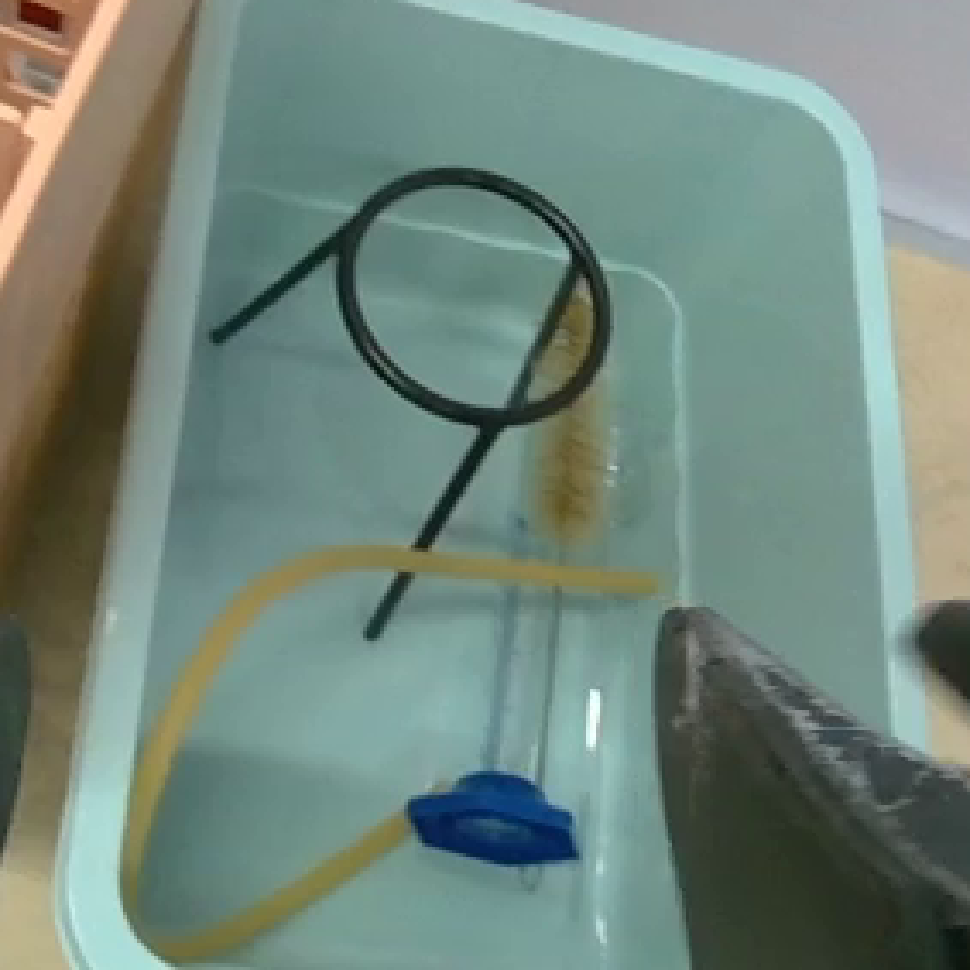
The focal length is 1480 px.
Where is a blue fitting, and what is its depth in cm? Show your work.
Location: (488, 817)
Endpoints: (409, 819), (574, 819)
Span in pixels = 574 − 409 = 165 px
Physical span ≈ 5.3 cm
Depth = focal length × physical span / span in pixels = 1480 × 5.3 / 165 = 47.5 cm
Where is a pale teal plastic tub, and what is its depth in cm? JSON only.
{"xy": [855, 344], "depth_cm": 43.2}
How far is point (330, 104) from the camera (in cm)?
46.8
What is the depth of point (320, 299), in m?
0.543
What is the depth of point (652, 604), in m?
0.508
